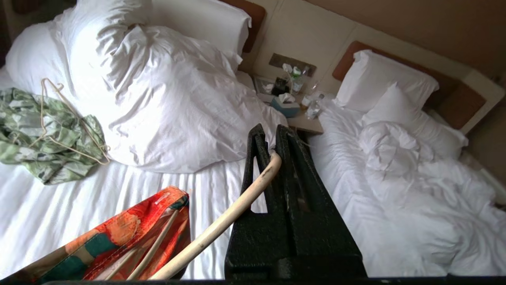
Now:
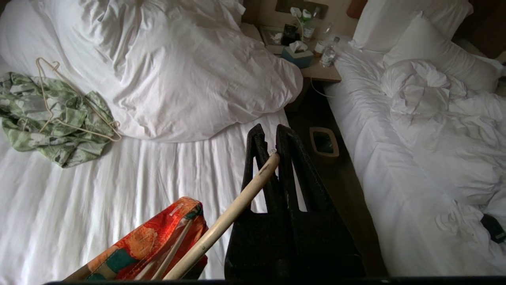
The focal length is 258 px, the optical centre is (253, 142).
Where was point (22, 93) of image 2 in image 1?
[20, 108]
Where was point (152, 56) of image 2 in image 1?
[153, 91]
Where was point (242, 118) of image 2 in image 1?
[228, 157]
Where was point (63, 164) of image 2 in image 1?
[45, 181]
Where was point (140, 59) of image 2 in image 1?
[141, 92]
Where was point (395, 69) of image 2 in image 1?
[371, 128]
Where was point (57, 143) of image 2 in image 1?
[45, 160]
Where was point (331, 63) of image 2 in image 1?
[316, 116]
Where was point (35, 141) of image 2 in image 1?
[23, 155]
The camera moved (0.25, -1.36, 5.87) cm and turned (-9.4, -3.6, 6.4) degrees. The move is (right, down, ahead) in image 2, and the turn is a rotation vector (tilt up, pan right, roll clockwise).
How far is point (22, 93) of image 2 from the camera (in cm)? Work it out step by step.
Match in image 1: (20, 108)
Lens distortion: small
Without the rotation = (20, 108) rotated by (9.4, 3.6, -6.4) degrees = (38, 92)
Shift in x = 38 − 22 = 16 px
Pixels from centre = 38 − 253 = -215 px
Depth = (focal length × move right − pixels from centre × move ahead) / shift = (258 × 0.25 − (-215) × 5.87) / 16 = (64.5 − (-1262.05)) / 16 = 1326.55 / 16 = 82.9 cm
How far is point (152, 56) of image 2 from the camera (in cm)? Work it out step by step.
Match in image 1: (153, 91)
Lens distortion: small
Without the rotation = (153, 91) rotated by (9.4, 3.6, -6.4) degrees = (160, 58)
Shift in x = 160 − 152 = 8 px, too small to triangulate
Depth ≈ 80.1 cm
